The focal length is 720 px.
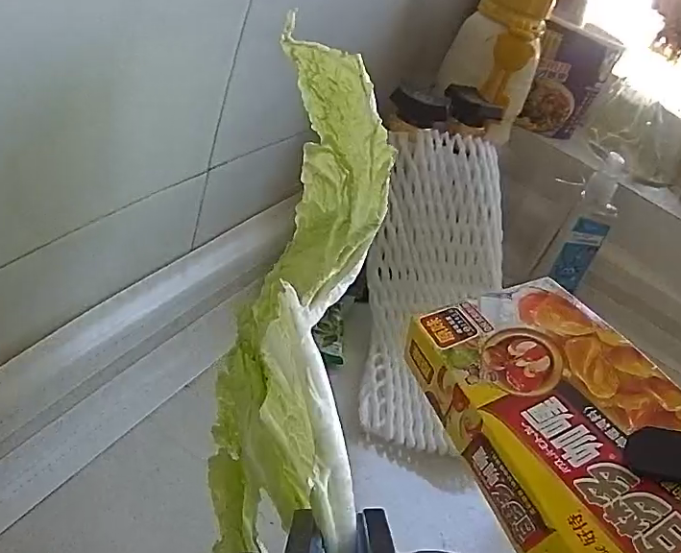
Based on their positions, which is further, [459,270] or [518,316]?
[459,270]

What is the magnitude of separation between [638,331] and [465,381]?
368 mm

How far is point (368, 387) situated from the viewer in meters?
0.393

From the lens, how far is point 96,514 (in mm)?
278

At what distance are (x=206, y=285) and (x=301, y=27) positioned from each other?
144 mm

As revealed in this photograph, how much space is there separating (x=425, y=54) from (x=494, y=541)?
35.1 centimetres

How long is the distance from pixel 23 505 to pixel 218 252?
0.170 metres

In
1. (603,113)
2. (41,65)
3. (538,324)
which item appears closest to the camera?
(41,65)

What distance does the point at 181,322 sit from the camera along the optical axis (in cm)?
36.8

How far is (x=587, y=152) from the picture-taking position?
1.906ft

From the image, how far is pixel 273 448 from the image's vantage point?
13.8 cm

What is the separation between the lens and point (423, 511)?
1.100 ft

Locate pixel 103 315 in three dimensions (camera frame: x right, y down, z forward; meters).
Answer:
(-0.106, 0.016, 0.304)

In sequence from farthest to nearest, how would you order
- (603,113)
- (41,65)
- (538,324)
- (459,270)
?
(603,113), (459,270), (538,324), (41,65)

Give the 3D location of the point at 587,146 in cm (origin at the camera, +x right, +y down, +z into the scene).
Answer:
(21.5, -11.8, 59.0)

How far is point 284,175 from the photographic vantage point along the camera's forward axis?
419 mm

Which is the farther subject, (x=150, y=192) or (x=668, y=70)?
(x=668, y=70)

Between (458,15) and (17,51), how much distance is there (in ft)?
1.361

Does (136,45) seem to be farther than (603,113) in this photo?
No

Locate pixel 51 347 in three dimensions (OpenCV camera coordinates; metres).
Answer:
(-0.121, 0.027, 0.277)

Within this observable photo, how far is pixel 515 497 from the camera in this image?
22.3cm

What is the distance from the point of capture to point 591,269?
56.4 centimetres

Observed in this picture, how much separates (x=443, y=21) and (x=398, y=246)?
0.658 ft
